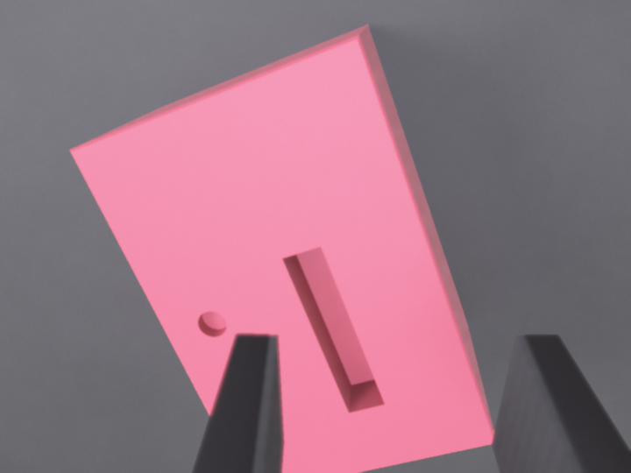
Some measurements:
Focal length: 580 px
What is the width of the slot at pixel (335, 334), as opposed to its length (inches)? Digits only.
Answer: 0.4
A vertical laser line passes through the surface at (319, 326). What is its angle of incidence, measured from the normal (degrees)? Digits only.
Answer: 90
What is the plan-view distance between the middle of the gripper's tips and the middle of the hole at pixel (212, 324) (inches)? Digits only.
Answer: 1.7
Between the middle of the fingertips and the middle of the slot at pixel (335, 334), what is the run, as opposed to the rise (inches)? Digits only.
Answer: 0.8
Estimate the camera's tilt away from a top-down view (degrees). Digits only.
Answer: 23
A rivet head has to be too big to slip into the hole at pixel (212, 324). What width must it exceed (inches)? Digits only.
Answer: 0.3
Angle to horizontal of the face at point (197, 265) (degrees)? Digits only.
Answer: 0
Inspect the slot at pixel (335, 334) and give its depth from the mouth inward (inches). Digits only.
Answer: 0.4
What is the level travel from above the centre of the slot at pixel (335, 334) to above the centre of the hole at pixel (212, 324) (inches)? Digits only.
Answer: 1.1
